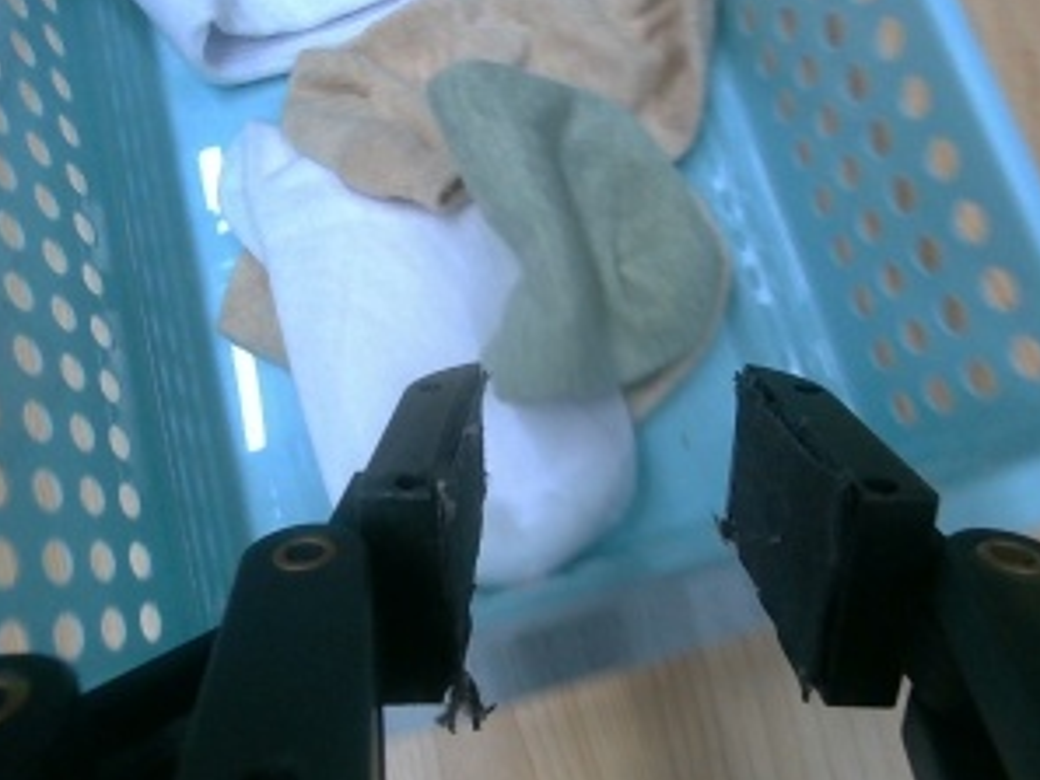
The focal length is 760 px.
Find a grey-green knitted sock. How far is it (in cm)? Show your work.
Position in the image: (579, 190)
Endpoints: (558, 86), (620, 384)
Span in the image = √((620 − 558)² + (384 − 86)²) = 304 px
True span ≈ 7.4 cm
Depth = focal length × true span ÷ span in the image = 760 × 7.4 ÷ 304 = 18.5 cm
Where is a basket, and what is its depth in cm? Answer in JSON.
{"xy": [99, 445], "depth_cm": 17.9}
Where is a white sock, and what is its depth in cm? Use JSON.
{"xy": [393, 274], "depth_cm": 19.5}
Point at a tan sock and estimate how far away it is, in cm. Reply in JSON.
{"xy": [604, 33], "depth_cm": 22.0}
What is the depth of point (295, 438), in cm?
21.0
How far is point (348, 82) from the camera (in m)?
0.220
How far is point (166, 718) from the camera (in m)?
0.065
